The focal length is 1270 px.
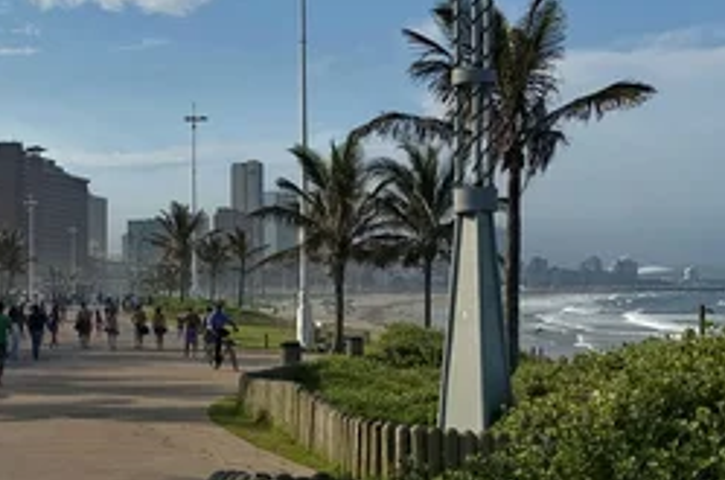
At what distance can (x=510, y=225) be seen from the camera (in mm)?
19151

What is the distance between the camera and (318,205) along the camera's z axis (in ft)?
114

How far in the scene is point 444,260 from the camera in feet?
114

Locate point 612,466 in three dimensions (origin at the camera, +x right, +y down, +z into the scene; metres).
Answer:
(1.17, 1.07, 6.17)

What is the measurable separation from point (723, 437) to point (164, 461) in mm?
7034

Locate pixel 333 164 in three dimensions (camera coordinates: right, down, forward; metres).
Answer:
(-0.79, -1.99, 33.47)

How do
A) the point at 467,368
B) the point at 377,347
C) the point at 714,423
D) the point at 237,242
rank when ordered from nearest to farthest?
the point at 714,423, the point at 467,368, the point at 377,347, the point at 237,242

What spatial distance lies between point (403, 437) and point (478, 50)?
137 inches

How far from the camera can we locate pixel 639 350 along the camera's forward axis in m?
10.2

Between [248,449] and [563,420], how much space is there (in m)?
6.32

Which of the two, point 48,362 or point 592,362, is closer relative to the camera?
point 592,362

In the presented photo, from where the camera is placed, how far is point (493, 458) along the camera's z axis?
689 cm

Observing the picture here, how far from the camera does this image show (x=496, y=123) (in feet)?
60.2

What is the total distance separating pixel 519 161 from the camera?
63.7ft

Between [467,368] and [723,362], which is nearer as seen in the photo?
[723,362]

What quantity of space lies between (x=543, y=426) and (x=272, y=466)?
4533 millimetres

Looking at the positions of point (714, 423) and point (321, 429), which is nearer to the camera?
point (714, 423)

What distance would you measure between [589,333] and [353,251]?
151 feet

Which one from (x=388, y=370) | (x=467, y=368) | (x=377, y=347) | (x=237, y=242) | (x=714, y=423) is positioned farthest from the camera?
(x=237, y=242)

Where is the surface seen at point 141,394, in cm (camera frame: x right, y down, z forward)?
(-365, 254, 2077)

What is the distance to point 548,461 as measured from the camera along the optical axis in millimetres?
6546

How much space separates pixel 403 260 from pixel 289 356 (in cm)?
848

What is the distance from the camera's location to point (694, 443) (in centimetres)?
612
